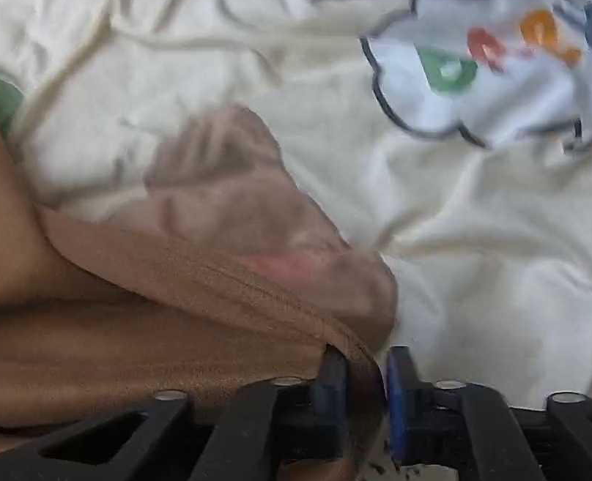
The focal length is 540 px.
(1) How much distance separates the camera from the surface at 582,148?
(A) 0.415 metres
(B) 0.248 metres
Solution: B
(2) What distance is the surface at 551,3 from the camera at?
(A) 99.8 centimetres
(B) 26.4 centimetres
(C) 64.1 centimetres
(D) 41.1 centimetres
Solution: B
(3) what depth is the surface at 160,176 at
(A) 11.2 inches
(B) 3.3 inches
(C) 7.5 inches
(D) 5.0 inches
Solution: A
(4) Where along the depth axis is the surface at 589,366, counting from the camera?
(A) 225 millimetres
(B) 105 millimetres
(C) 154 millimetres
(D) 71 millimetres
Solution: A
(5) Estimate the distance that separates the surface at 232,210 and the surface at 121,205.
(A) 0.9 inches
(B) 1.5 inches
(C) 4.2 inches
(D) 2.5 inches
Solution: D
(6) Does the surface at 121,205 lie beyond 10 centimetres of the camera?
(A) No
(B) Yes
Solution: B
